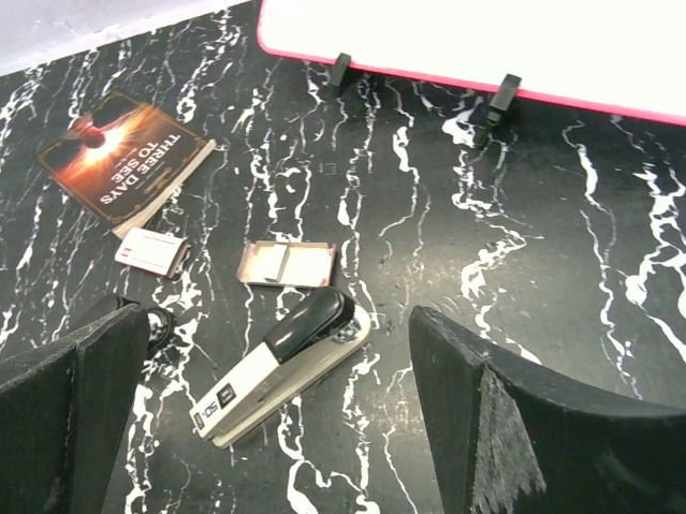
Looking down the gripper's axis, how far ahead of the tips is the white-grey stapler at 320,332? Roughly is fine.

9 cm

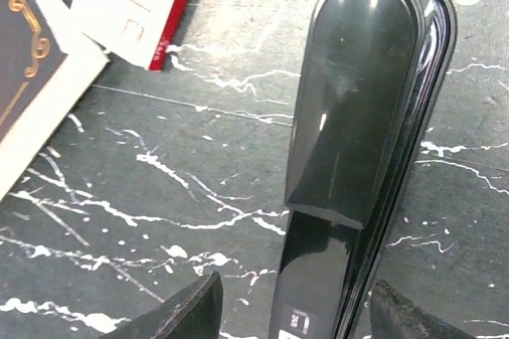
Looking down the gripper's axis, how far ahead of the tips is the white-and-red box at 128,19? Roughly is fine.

9 cm

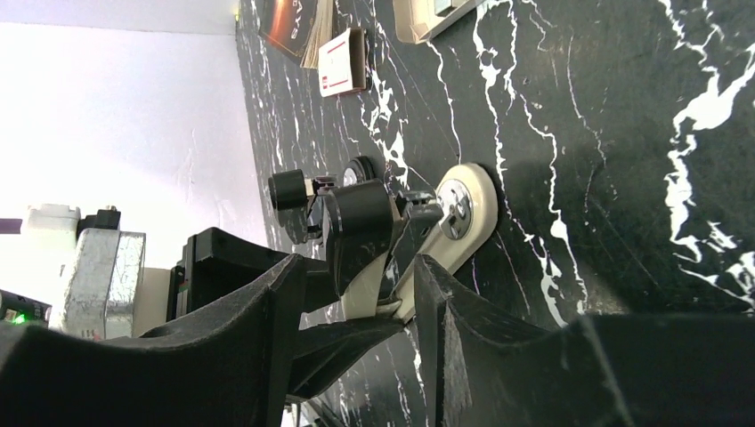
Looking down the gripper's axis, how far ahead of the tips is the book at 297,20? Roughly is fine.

27 cm

